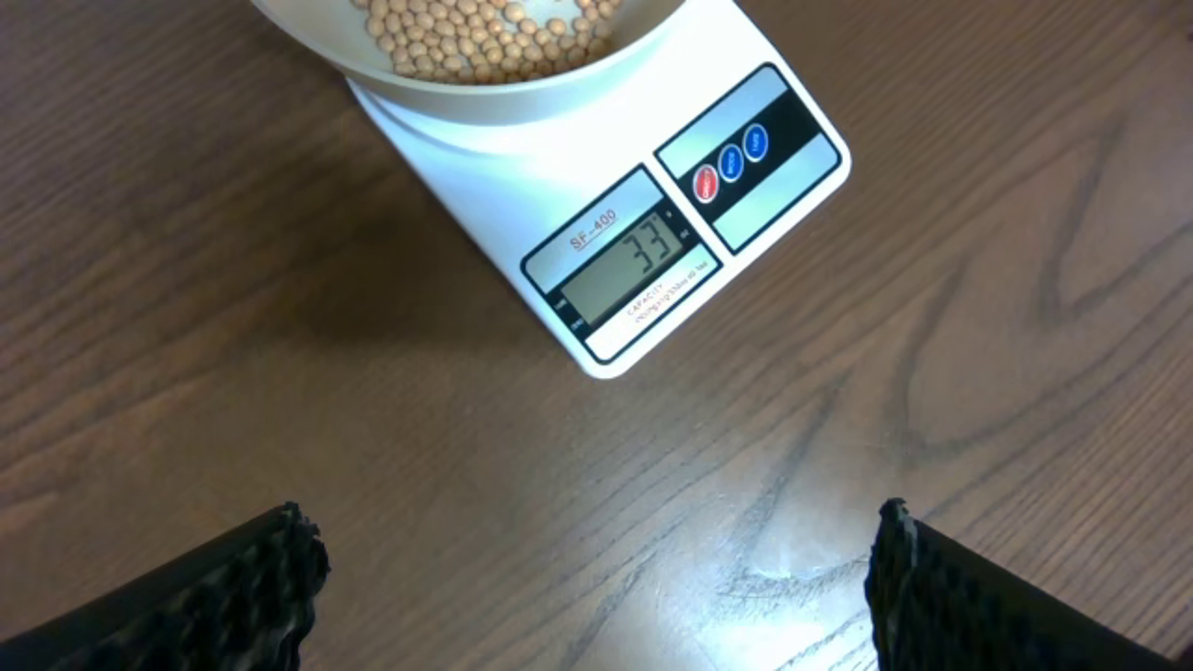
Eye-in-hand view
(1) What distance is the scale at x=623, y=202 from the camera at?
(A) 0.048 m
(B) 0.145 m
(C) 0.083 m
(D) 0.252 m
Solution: D
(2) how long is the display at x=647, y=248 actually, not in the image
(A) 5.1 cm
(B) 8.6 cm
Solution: A
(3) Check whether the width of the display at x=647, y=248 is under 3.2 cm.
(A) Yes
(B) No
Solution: A
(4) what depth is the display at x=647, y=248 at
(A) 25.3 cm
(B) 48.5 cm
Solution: A
